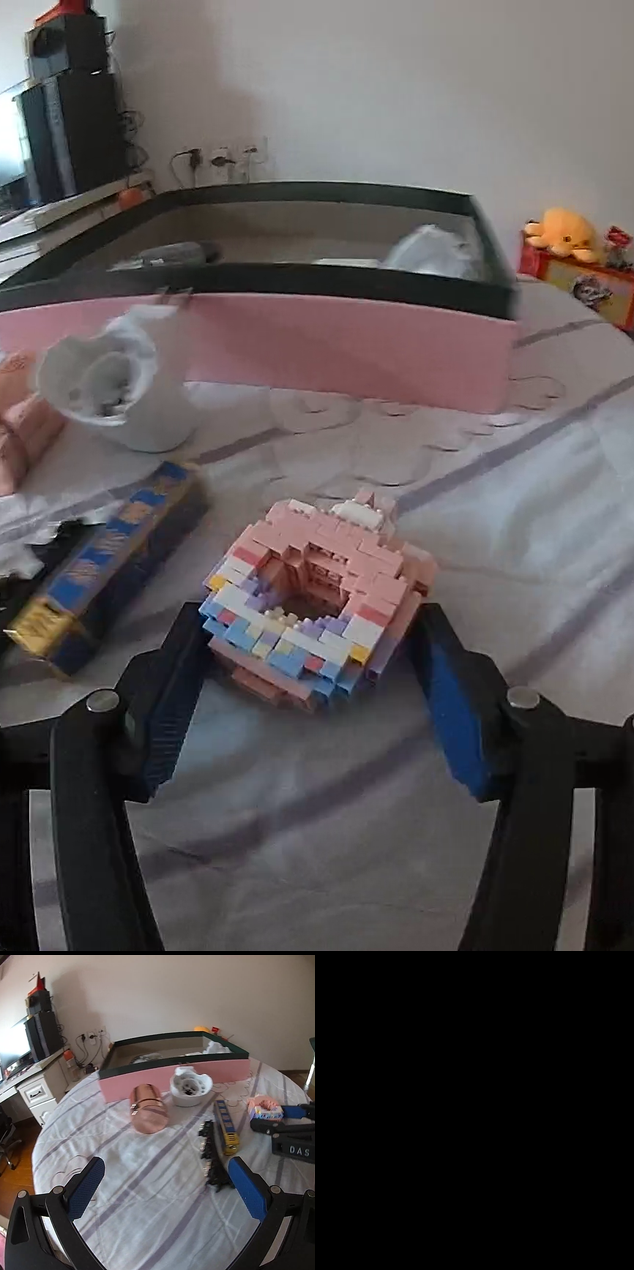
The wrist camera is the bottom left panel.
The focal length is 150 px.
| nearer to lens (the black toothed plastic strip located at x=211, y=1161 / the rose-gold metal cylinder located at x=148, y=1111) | the black toothed plastic strip |
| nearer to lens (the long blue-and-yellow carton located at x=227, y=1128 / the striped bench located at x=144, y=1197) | the striped bench |
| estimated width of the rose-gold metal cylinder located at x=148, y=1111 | 4 centimeters |
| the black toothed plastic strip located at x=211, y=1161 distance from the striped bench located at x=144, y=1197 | 7 centimeters |
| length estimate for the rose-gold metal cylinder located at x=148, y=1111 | 7 centimeters |
